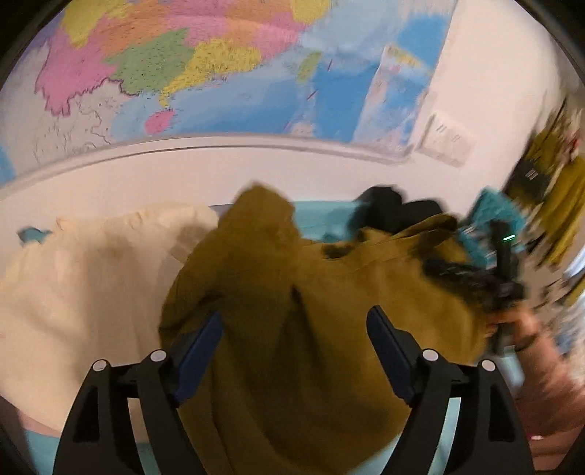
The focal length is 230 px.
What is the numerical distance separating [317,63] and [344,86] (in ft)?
0.17

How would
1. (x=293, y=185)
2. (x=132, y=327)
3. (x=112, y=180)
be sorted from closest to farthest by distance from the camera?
(x=132, y=327)
(x=112, y=180)
(x=293, y=185)

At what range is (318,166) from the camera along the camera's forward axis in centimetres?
34.7

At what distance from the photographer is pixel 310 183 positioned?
368 millimetres

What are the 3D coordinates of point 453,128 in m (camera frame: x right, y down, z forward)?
(0.378, -0.289, 0.371)

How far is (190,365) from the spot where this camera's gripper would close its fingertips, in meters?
0.07

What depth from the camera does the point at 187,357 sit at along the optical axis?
71 millimetres

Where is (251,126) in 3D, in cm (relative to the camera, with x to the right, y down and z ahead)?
(-5.6, -16.4, 26.2)

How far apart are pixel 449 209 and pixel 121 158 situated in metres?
0.88

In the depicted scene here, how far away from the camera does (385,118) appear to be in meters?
0.31

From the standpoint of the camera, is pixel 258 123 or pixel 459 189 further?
pixel 459 189

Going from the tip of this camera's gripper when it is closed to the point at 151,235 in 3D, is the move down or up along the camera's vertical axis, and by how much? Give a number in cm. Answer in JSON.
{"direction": "up", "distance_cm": 5.2}

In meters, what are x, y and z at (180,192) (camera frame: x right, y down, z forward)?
(-0.160, -0.082, 0.283)

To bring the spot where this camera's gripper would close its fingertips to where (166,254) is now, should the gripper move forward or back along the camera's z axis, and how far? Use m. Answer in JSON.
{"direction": "forward", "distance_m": 0.078}

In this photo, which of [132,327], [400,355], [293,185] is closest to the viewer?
[400,355]

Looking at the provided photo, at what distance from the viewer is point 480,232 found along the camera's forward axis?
0.71 m

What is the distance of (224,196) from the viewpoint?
316 mm

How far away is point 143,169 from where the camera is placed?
23.4 centimetres

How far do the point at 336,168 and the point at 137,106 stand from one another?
320 mm

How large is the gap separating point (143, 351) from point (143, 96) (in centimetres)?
26.9

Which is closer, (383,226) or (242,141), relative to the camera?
(242,141)

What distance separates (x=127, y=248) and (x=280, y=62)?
0.927 feet

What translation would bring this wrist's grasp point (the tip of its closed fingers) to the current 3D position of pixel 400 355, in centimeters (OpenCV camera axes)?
(4.2, 0.6, -5.8)

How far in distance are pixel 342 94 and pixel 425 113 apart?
0.20m

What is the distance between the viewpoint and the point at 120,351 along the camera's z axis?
0.457 ft

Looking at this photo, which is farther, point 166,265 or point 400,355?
point 166,265

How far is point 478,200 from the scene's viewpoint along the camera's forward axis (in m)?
0.68
